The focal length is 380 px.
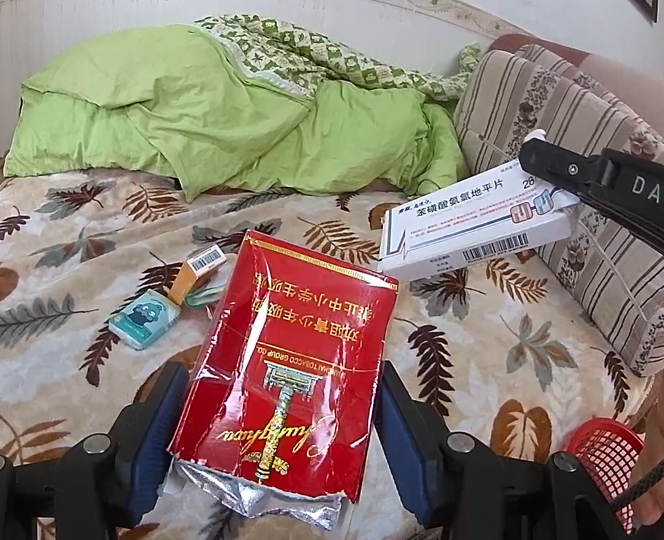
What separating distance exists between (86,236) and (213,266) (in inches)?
11.78

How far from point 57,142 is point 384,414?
825 mm

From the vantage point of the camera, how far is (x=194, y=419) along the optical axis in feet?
0.291

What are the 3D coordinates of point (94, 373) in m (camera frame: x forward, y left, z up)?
(0.325, 0.243, -0.110)

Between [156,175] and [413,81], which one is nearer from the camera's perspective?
[156,175]

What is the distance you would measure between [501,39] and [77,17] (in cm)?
137.9

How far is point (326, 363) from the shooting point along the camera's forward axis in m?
0.106

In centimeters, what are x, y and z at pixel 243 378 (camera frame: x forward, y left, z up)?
(9.8, 2.4, -3.0)

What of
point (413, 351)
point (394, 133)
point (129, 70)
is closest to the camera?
point (413, 351)

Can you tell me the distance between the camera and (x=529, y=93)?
2.223ft

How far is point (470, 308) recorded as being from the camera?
573mm

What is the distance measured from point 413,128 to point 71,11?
0.976 meters

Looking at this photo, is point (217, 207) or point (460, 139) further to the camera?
point (460, 139)

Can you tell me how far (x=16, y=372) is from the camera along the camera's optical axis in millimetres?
283

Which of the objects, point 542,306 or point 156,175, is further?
point 156,175

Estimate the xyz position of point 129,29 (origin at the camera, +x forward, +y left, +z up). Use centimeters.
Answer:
(68.6, 47.0, 59.7)

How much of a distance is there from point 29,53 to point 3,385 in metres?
0.977

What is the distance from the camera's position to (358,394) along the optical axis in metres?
0.103

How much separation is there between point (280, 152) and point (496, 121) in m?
0.508

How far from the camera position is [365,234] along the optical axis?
70.2 cm

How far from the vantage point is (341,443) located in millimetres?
95

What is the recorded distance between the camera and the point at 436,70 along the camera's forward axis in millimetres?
1135

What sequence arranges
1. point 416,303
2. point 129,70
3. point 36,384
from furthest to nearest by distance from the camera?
point 129,70 > point 416,303 > point 36,384
